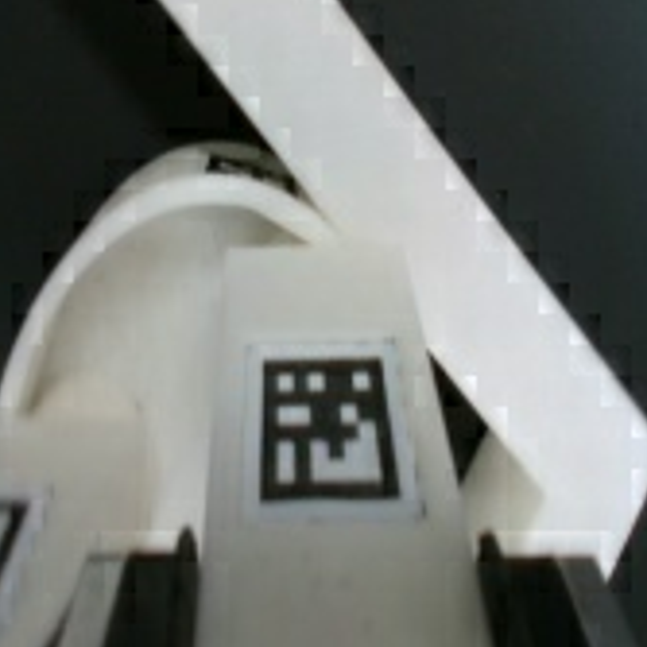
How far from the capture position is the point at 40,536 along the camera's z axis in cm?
10.4

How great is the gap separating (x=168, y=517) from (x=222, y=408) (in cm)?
7.6

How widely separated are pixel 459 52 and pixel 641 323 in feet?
0.212

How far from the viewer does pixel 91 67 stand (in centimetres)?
14.3

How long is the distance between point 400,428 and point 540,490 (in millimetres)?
68

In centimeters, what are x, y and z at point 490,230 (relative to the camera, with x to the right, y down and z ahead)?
(3.4, -1.1, 12.7)

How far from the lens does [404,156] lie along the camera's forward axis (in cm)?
12.3

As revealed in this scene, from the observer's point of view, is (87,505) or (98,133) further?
(98,133)

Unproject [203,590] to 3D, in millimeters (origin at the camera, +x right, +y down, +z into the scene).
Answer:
(-14, 17, 71)

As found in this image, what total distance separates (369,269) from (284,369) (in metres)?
0.032

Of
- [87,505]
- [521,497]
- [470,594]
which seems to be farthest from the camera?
[521,497]

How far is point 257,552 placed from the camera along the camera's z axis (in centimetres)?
7.3

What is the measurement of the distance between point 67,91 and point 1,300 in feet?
0.113

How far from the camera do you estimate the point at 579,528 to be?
139 millimetres

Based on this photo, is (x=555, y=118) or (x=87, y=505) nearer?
(x=87, y=505)

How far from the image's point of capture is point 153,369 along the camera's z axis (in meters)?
0.147

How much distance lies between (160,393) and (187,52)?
47 millimetres

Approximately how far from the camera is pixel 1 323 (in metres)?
0.151

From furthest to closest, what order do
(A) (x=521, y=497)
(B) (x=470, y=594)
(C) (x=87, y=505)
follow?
(A) (x=521, y=497), (C) (x=87, y=505), (B) (x=470, y=594)

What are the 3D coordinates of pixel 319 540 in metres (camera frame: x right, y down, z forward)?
(0.000, 0.015, 0.074)

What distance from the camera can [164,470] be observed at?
152mm

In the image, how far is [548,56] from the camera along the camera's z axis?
153 mm

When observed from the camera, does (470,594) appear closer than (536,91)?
Yes
